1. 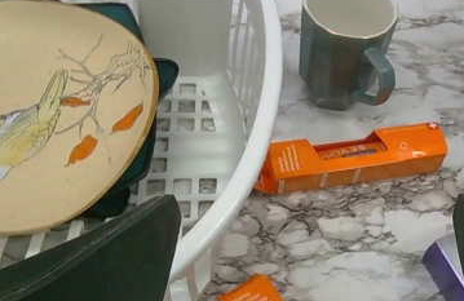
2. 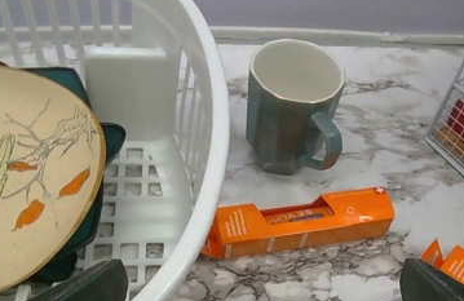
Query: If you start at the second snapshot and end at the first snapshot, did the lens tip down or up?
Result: down
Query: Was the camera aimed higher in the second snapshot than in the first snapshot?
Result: yes
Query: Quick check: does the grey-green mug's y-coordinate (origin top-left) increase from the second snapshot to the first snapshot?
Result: no
